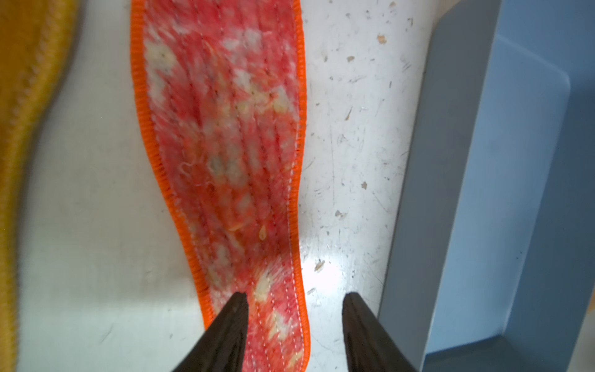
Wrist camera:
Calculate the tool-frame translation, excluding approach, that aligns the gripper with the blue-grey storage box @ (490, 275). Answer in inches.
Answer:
Right by 7.0 inches and down by 2.6 inches
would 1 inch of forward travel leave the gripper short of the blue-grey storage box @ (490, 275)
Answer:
Yes
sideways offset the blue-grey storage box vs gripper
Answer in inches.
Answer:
Right by 7.0 inches
